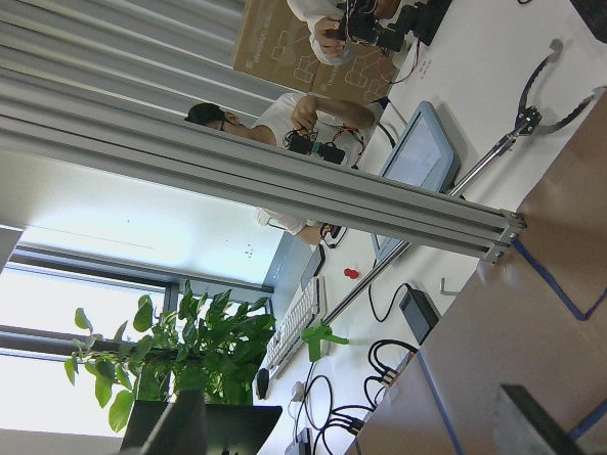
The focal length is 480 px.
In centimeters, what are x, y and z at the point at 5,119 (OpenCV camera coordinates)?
(-25.4, -9.3, 40.9)

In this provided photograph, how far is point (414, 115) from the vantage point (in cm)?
98.1

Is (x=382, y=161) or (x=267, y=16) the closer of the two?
(x=382, y=161)

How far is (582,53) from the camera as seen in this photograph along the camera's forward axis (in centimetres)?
64.2

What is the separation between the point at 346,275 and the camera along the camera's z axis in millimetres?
1147

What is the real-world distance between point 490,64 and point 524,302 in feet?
1.55

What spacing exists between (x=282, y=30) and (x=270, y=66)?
21.5cm

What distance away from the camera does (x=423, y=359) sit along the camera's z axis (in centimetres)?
71.3

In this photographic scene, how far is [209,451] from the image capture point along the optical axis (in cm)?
109.9

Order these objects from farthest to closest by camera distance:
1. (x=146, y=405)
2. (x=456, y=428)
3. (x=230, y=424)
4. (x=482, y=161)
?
(x=230, y=424) → (x=146, y=405) → (x=482, y=161) → (x=456, y=428)

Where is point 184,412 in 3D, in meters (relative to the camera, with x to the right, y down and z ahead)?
(-0.032, 0.050, 0.129)

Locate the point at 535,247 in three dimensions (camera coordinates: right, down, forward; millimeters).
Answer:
(272, 24, 552)

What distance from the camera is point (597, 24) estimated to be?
0.59m

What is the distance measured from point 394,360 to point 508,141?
0.44m

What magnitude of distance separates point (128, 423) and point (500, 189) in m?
0.85

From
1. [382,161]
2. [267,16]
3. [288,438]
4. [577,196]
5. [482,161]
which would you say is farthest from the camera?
[267,16]

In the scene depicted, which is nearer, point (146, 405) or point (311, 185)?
point (311, 185)

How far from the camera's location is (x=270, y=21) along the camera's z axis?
2685mm

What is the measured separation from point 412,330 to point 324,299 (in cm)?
47.7

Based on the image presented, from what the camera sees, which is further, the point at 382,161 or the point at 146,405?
the point at 382,161

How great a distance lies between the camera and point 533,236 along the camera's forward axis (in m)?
0.56

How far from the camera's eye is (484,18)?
2.887 ft

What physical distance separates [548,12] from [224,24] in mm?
2746
